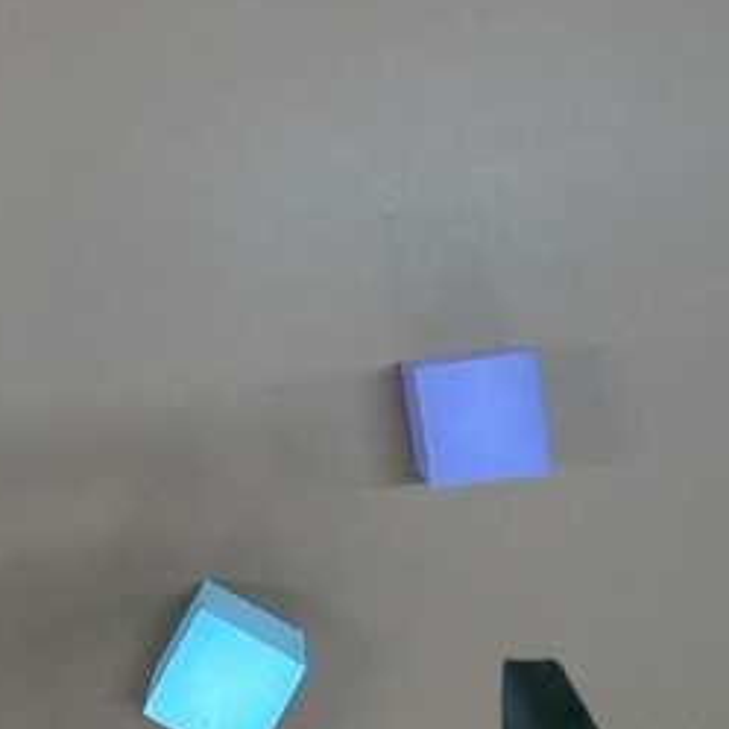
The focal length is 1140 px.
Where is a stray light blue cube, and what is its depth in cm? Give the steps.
Pixel: (232, 663)
Endpoints: (171, 646), (285, 706)
Apparent size = sqrt((285 - 171)^2 + (706 - 646)^2) = 129 px
Physical size: about 6.3 cm
Depth = focal length * physical size / apparent size = 1140 * 6.3 / 129 = 55.7 cm
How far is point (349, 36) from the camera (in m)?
0.613
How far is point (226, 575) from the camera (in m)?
0.609
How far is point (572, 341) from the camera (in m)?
0.608
